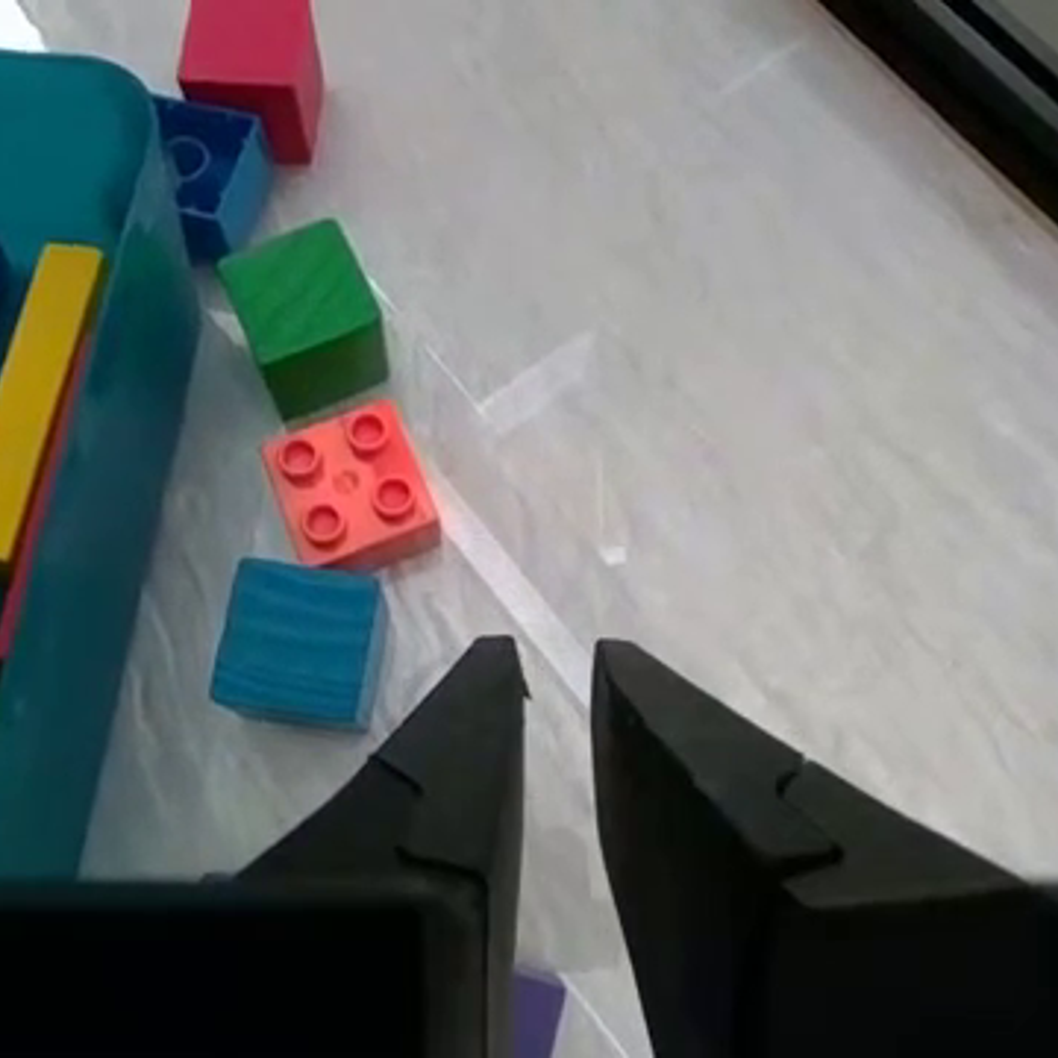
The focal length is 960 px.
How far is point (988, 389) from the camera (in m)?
0.246
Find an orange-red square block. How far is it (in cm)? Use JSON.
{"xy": [354, 492], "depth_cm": 21.6}
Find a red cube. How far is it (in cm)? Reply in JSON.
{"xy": [245, 60], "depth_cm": 23.7}
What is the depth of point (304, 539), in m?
0.212
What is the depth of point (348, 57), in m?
0.277
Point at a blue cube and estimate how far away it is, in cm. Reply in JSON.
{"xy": [295, 639], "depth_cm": 19.2}
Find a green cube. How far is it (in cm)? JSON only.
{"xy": [304, 310], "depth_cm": 21.6}
